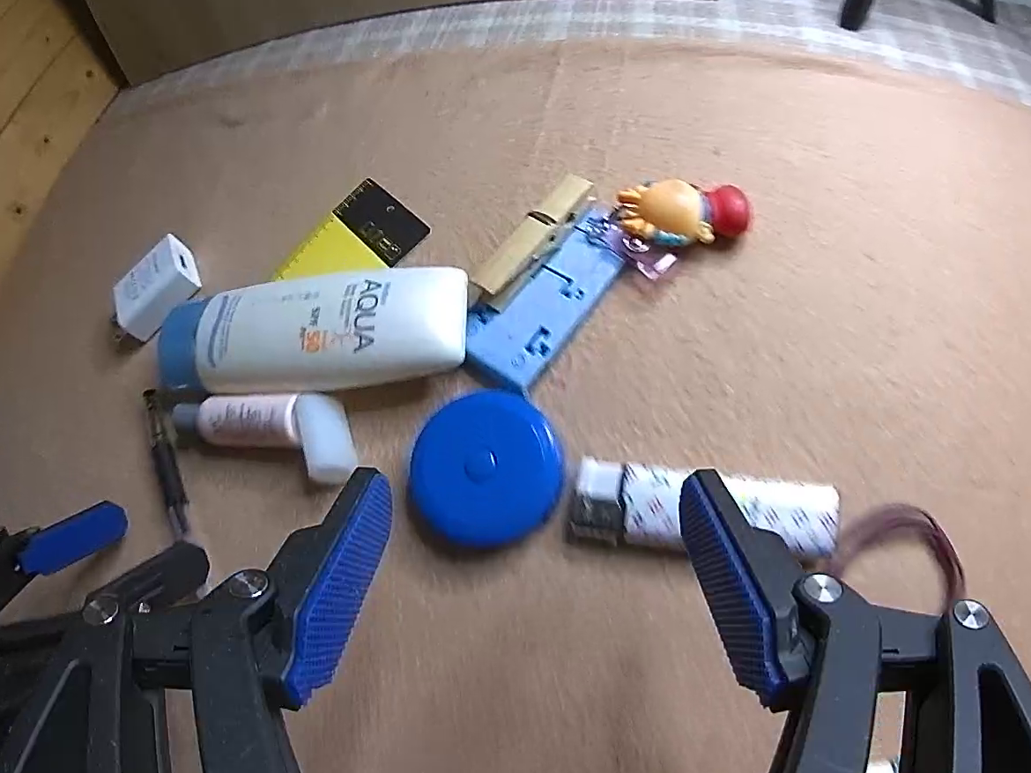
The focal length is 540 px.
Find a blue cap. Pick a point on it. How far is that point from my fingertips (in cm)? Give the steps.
Where the fingertips would meet: at (536, 485), depth ≈ 12.9 cm
Blue cap: at (488, 458), depth ≈ 16.6 cm
Ahead = object depth - fingertip depth = 16.6 - 12.9 = 3.7 cm
Right of the fingertips ≈ -1.5 cm
Down from the fingertips ≈ 0.2 cm
Distance = √(ahead² + right² + down²) = √(3.7² + (-1.5)² + 0.2²) = 4.0 cm
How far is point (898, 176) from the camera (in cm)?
19.1
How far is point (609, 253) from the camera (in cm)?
19.8
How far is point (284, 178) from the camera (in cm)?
26.6
